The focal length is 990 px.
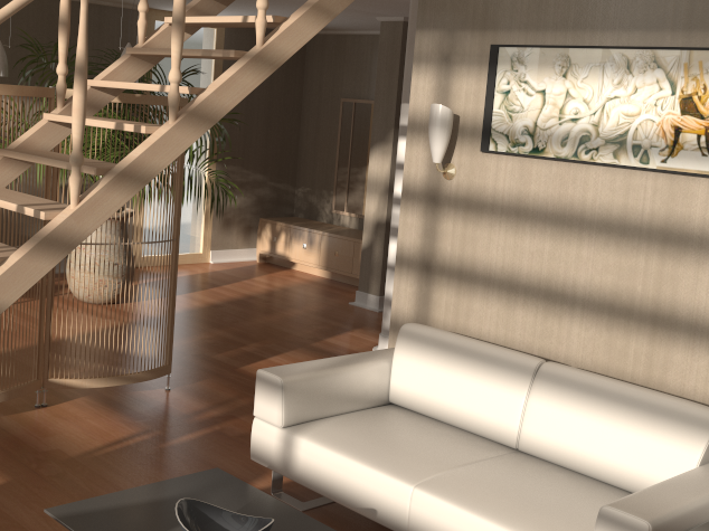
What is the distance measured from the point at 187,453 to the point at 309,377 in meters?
0.95

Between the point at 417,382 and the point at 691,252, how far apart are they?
124cm

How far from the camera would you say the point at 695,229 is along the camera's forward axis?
12.7 feet

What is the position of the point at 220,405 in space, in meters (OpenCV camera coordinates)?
(-0.73, 0.76, 5.41)

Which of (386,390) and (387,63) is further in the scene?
(387,63)

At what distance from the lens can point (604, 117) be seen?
4.10 metres

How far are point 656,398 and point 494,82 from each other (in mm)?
1638

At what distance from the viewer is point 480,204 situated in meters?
4.60

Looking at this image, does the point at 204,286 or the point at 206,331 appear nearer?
the point at 206,331

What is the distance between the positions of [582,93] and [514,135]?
379 millimetres

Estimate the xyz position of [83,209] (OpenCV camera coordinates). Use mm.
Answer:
(-1024, -211, 3709)

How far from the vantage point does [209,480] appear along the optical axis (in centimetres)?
358

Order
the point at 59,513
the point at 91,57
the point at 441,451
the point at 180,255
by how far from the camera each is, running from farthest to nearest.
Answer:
the point at 180,255, the point at 91,57, the point at 441,451, the point at 59,513

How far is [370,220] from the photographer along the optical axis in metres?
8.26

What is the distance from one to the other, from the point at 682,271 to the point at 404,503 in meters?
1.43

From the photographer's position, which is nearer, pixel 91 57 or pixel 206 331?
pixel 206 331

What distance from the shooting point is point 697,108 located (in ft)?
12.5

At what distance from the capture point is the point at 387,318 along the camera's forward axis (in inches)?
268

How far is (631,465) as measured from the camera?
3.56m

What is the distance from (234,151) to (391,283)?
3648 millimetres

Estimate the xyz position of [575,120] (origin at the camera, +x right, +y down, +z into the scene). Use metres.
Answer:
(0.93, -0.62, 4.20)

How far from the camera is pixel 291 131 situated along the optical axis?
1034 cm

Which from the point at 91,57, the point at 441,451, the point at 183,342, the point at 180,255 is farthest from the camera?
the point at 180,255
